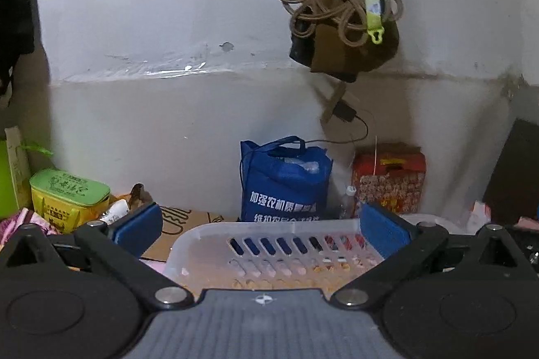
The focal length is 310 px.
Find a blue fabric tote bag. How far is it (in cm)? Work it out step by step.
Position in the image: (283, 184)
Edge pixels: (240, 179), (329, 179)
Size in the image = 329 - 240 = 89 px
Actual size ≈ 24.9 cm
Distance = focal length × actual size / size in the image = 310 × 24.9 / 89 = 86.7 cm
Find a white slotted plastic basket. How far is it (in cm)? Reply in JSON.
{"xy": [272, 244], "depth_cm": 28.8}
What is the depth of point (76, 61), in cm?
83.2
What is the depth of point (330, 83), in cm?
90.3
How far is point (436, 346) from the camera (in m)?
0.039
